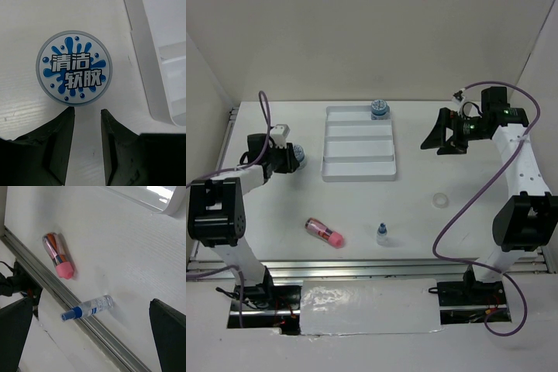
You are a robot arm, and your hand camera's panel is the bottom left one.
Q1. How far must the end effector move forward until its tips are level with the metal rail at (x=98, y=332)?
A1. 144 millimeters

